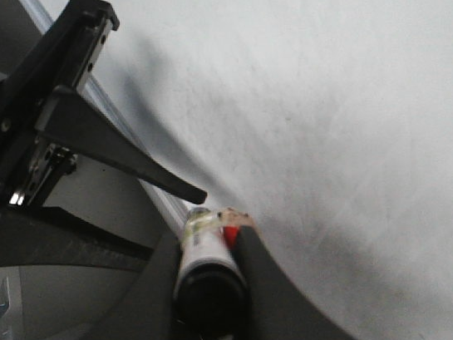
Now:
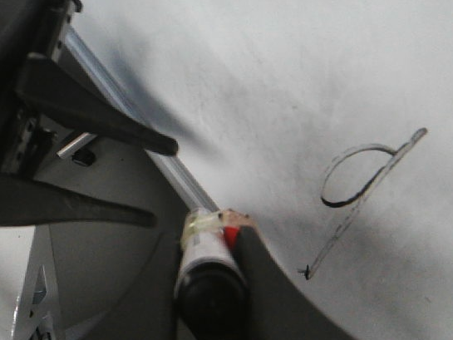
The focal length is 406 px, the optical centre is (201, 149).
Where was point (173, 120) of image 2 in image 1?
[157, 127]
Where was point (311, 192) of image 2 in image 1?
[300, 211]
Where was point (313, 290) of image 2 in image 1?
hidden
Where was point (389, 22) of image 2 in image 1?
[396, 32]
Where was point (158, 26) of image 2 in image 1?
[149, 28]
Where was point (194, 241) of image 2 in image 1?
on the gripper
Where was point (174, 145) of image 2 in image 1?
moved
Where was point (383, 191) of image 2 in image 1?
[379, 214]
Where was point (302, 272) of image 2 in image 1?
hidden
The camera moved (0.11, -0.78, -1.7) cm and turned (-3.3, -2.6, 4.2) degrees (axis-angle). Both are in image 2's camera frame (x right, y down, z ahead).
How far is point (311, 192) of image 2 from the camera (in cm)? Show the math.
Same point in image 1: (300, 211)
Lens distortion: small
With the camera's turn undone = (300, 211) rotated by (3.3, 2.6, -4.2) degrees = (322, 180)
Shift in y = 180 - 192 = -12 px
Pixels from centre = 180 - 149 = 31 px
Depth = (focal length · move down - pixels from centre · move ahead) / shift = (406 · (-0.78) - 31 · (-1.7)) / (-12) = (-316.68 - (-52.7)) / (-12) = -263.98 / (-12) = 22.0 cm
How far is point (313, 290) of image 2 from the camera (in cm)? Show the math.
Same point in image 1: hidden, so can't triangulate
Estimated depth ≈ 22.9 cm
